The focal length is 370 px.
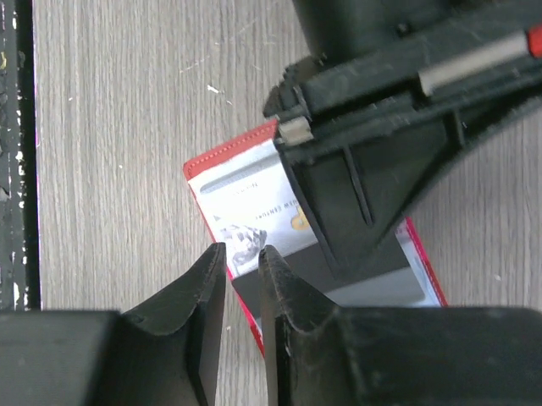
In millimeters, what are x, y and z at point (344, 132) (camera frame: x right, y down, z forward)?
(25, -24, 127)

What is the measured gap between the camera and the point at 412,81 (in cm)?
11.8

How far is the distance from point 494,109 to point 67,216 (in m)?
0.226

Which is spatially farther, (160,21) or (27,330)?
(160,21)

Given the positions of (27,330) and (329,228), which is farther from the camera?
(329,228)

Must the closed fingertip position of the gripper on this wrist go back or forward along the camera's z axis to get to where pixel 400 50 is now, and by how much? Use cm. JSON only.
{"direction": "back", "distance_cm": 4.2}

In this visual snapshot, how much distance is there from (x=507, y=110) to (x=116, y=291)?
0.704 feet

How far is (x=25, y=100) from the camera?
0.724 ft

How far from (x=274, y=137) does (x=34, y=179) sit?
0.576 feet

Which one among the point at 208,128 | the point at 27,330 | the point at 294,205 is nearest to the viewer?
the point at 27,330

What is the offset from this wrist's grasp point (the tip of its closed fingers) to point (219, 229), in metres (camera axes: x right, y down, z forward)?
(-0.014, -0.006, 0.044)

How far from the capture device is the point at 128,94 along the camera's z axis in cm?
21.4

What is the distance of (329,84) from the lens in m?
0.112

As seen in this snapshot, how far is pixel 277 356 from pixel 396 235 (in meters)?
0.140

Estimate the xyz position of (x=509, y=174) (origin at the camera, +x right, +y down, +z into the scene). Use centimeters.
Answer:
(12.2, -1.5, 19.5)

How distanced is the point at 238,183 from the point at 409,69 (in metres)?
0.102

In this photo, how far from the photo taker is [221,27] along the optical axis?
207 mm

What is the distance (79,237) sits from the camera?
8.68 inches

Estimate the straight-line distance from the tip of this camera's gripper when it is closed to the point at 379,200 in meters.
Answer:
0.062

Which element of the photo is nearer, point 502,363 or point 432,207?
point 502,363

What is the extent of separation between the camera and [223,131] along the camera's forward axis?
209mm

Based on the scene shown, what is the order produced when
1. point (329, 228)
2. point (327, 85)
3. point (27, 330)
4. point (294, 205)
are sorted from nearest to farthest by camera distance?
point (27, 330) < point (327, 85) < point (329, 228) < point (294, 205)

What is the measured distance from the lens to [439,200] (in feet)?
0.652

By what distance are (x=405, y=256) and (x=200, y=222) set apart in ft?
0.370

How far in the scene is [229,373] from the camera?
21.4 centimetres

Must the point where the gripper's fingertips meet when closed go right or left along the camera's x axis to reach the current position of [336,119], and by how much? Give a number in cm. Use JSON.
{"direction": "right", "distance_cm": 3.5}

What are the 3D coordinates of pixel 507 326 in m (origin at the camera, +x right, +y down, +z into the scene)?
(0.021, 0.011, 0.034)
